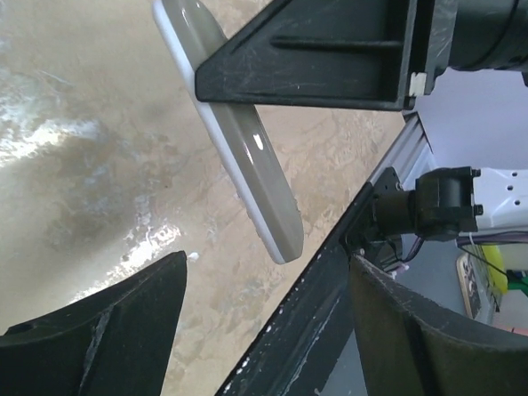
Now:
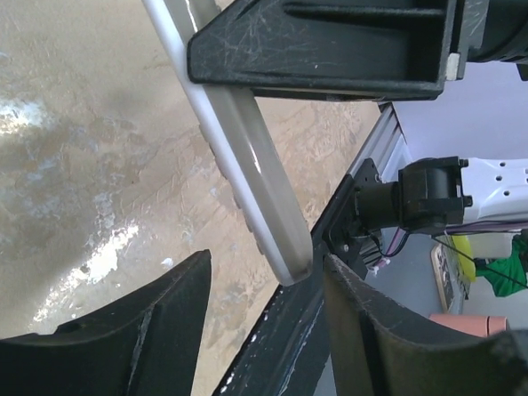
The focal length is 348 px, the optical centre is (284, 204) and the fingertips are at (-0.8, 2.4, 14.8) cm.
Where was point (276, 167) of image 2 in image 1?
[275, 173]
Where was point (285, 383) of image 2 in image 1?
[297, 373]
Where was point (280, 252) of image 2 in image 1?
[279, 251]
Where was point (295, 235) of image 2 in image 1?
[292, 235]
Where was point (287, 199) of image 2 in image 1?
[284, 202]
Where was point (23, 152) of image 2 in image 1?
[82, 161]
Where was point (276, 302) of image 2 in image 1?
[291, 298]
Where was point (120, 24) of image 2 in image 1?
[160, 54]
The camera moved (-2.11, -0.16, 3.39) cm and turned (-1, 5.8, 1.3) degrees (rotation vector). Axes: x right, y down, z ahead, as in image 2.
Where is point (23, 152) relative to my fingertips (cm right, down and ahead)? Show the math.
In image 1: (82, 161)
Lens distortion: small
Without the rotation = (82, 161) rotated by (1, -5.8, -1.3) degrees = (30, 157)
Parallax in x = 30 − 23 = 7 px, too small to triangulate
Estimated depth ≈ 19.9 cm
Right of the camera ≈ -15.2 cm
Down from the camera ≈ -3.0 cm
From the fingertips = (right, down, depth) − fingertips = (-15.2, -3.0, 19.9) − (-0.8, 2.4, 14.8) = (-14.4, -5.4, 5.1) cm
Between the fingers? no
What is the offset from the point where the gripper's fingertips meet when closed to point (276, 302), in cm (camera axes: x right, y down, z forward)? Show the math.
In image 1: (291, 298)
Lens distortion: small
Without the rotation = (291, 298) rotated by (1, -5.8, -1.3) degrees = (258, 292)
Parallax in x = 258 − 276 = -18 px
Pixels from centre = 258 − 284 = -26 px
Depth = (focal length × move right − pixels from centre × move ahead) / parallax = (348 × (-2.11) − (-26) × 3.39) / (-18) = (-734.28 − (-88.14)) / (-18) = -646.14 / (-18) = 35.9 cm
Right of the camera = (x − centre x) × depth / focal length = (276 − 284) × 35.9 / 348 = -0.8 cm
Down from the camera = (y − centre y) × depth / focal length = (302 − 204) × 35.9 / 348 = 10.1 cm
From the fingertips = (right, down, depth) − fingertips = (-0.8, 10.1, 35.9) − (-0.8, 2.4, 14.8) = (0.0, 7.7, 21.1) cm
Between the fingers? no
